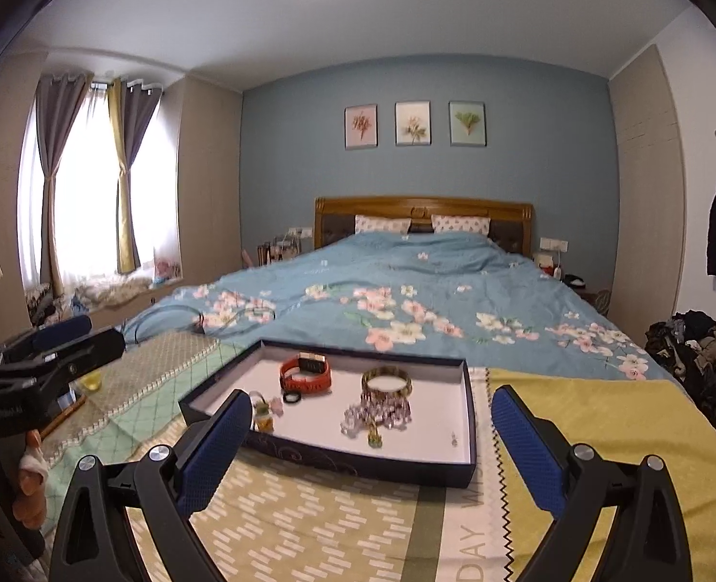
Question: Pixel 551,322 nearer to the lens than pixel 517,217? Answer yes or no.
Answer: Yes.

Question: Depth-wise, pixel 359,152 or pixel 473,510: which comes first? Use a full sentence.
Answer: Depth-wise, of pixel 359,152 and pixel 473,510, the nearer is pixel 473,510.

Question: Which is nearer in depth, pixel 324,111 or pixel 545,413? Use a full sentence.
Answer: Looking at pixel 324,111 and pixel 545,413, the camera sits closer to pixel 545,413.

Question: How far is pixel 521,184 from where the picture was taken? I need it in m. Use a full sentence.
Answer: From the viewpoint of this photo, pixel 521,184 is 2.01 meters away.

Question: Find the real distance, not the image one, between pixel 473,510 and pixel 517,217. I need it in m. Use a full sentence.
Answer: In the real scene, pixel 473,510 and pixel 517,217 are separated by 2.29 meters, point to point.

